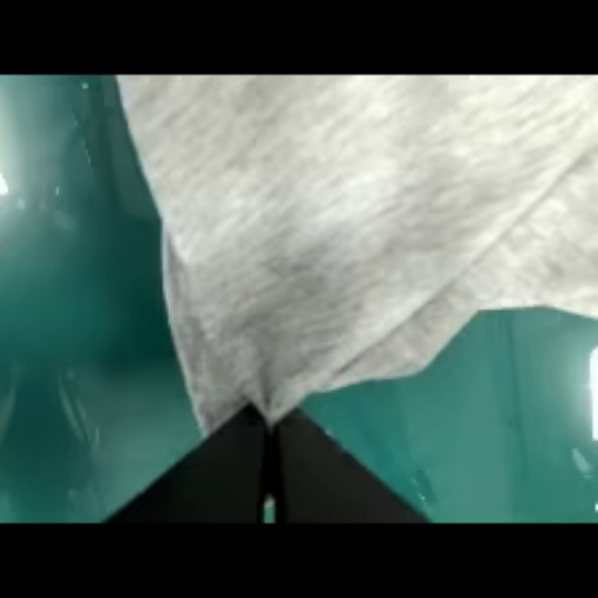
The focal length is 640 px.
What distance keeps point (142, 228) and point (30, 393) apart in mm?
53

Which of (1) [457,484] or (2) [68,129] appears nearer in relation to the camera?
(2) [68,129]

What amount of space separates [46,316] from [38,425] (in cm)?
3.1

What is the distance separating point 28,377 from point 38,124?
0.064 metres

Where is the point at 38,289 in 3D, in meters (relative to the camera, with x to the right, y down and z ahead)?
(-0.059, -0.005, 0.158)

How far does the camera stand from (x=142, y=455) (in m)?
0.180

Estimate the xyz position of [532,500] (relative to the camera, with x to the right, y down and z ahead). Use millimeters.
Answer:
(84, 63, 212)

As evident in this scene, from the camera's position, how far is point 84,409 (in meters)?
0.172

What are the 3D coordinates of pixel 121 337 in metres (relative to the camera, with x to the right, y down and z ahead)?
(-0.041, 0.007, 0.167)

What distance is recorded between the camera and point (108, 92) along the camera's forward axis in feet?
0.476

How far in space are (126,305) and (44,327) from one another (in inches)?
0.83

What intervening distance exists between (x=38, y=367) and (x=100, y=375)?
15 mm

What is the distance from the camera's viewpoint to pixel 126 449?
0.179 metres

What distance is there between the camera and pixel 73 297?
16.1 centimetres

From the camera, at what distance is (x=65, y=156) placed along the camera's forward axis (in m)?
0.149

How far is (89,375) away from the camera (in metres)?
0.169

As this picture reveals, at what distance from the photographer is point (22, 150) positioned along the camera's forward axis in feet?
0.481

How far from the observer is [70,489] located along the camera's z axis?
179 millimetres

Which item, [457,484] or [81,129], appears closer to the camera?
[81,129]
